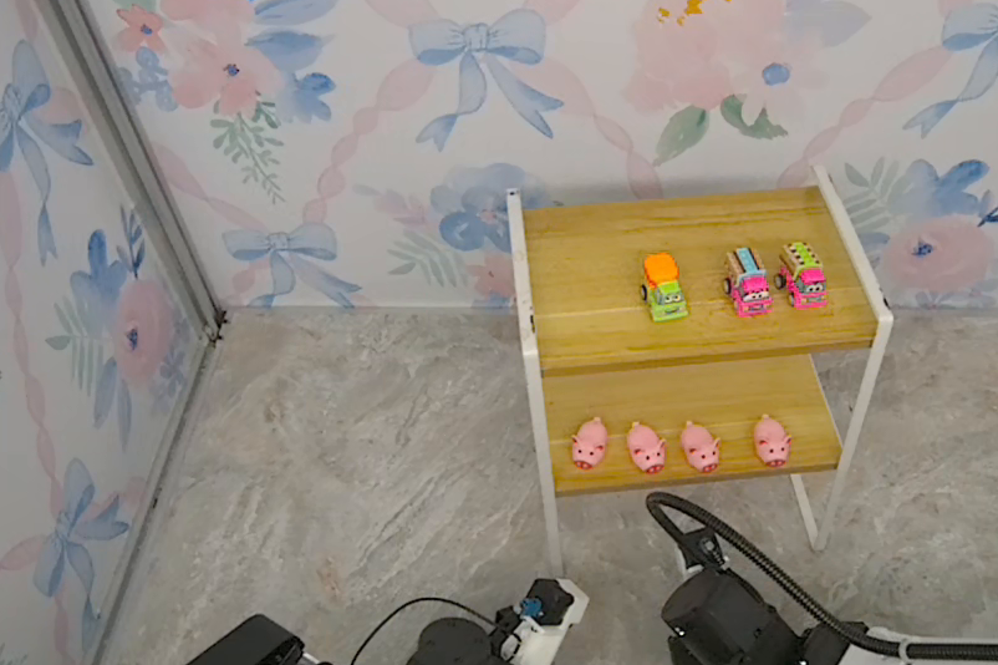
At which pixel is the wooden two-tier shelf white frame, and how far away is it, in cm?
(706, 336), 75.3 cm
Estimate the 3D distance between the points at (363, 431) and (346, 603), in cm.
22.4
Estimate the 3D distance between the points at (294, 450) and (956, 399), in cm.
80.2
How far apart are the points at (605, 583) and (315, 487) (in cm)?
35.4
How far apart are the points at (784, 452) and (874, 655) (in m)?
0.27
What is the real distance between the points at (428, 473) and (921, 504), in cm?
56.0
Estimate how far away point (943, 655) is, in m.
0.58
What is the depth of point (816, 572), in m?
0.99
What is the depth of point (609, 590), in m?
0.98
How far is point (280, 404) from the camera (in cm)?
113.6
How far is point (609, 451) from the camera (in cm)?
87.8
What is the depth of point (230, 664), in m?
0.52
